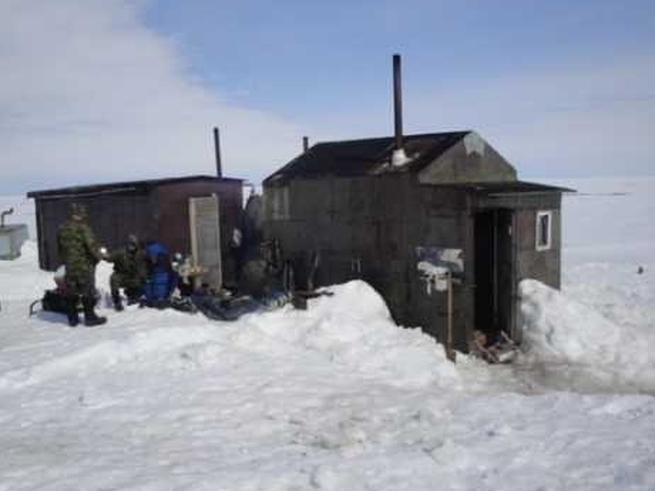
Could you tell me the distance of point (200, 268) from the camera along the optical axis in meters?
14.2

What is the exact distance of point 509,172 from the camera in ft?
47.3

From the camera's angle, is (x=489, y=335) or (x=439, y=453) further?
(x=489, y=335)

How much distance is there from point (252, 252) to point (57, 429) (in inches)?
366

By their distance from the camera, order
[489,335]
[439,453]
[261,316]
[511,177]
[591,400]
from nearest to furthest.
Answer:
[439,453], [591,400], [261,316], [489,335], [511,177]

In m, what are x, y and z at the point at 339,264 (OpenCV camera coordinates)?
(0.24, 0.37, 12.49)

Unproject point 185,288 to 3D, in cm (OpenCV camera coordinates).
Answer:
(-281, 85, 1226)

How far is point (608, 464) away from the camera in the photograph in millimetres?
5360

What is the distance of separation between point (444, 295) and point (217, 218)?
7134mm

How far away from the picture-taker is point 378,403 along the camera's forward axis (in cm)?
726

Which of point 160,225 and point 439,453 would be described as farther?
point 160,225

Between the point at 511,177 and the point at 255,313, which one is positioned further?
the point at 511,177

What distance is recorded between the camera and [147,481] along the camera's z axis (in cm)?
489

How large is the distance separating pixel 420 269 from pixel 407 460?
5950 mm

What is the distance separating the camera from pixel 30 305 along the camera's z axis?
12.0m

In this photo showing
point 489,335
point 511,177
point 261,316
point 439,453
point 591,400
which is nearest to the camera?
point 439,453

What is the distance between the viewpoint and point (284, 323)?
396 inches

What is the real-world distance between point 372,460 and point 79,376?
4.33 metres

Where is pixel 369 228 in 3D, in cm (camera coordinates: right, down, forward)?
(79, -32, 1197)

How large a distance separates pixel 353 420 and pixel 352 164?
7209mm

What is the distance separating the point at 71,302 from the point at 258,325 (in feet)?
10.7

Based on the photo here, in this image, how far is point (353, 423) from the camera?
6524mm

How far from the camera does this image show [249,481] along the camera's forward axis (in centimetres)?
495
